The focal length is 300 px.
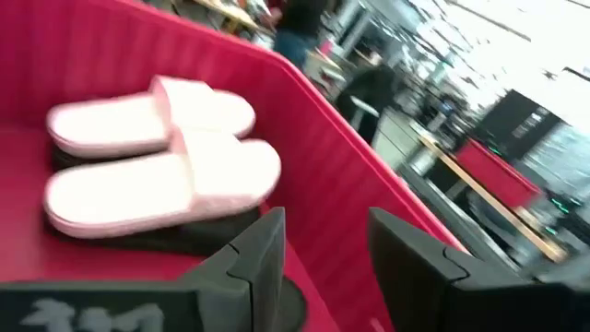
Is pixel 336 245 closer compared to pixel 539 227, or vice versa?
pixel 336 245

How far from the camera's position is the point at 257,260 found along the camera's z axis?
65 millimetres

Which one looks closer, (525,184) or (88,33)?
(88,33)

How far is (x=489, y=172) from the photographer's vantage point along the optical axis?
85.59 inches

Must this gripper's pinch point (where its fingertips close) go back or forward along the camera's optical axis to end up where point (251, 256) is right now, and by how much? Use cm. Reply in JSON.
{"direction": "back", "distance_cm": 4.2}

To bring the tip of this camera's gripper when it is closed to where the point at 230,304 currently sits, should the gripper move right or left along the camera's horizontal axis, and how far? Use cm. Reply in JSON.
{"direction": "left", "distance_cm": 2.1}

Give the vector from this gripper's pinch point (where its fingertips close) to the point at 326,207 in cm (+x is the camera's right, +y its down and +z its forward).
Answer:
(3.6, 4.3, 35.3)

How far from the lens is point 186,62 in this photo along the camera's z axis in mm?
453

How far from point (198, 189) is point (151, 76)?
8.89 inches

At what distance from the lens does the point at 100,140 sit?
0.366 m

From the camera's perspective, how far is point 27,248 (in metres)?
0.288

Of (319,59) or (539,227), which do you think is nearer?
(539,227)

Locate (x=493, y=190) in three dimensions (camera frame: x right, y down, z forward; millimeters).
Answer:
(1425, 165, 2138)

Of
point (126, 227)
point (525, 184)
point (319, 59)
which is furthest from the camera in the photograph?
point (319, 59)

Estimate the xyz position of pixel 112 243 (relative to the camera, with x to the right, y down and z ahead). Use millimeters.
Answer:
(-205, 84, 328)

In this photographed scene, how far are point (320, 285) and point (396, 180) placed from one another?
200 mm

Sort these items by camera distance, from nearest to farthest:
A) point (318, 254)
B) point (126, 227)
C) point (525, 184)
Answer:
point (126, 227) → point (318, 254) → point (525, 184)

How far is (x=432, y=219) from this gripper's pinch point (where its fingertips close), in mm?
281

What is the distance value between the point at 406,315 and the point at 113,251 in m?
0.349

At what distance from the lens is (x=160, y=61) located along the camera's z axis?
0.432 metres

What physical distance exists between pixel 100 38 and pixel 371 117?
2.476 meters

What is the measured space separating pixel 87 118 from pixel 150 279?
0.220 metres

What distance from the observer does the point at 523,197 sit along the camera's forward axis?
79.50 inches

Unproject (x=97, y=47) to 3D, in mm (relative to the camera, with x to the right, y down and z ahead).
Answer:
(-255, -154, 377)

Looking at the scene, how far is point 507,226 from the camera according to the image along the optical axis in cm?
227.8

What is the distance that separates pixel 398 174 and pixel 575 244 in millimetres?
1316

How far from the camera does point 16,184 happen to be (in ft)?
1.080
